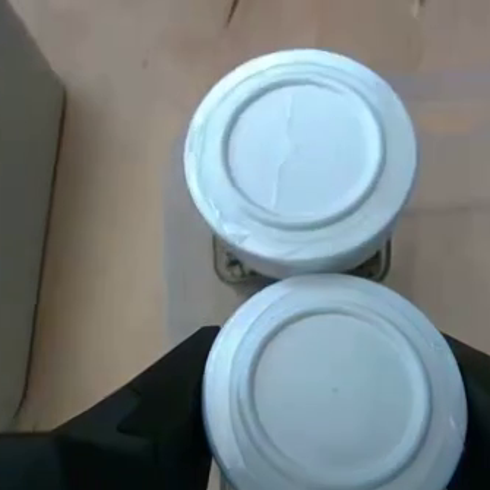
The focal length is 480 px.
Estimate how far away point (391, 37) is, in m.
0.22
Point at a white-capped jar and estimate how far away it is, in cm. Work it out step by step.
Position in the image: (303, 151)
Edge pixels: (186, 174), (416, 149)
Apparent span = √((416 − 186)² + (174 − 149)²) = 231 px
Real span ≈ 4.1 cm
Depth = focal length × real span / apparent span = 480 × 4.1 / 231 = 8.5 cm
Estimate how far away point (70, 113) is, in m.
0.23
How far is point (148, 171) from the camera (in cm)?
21.6
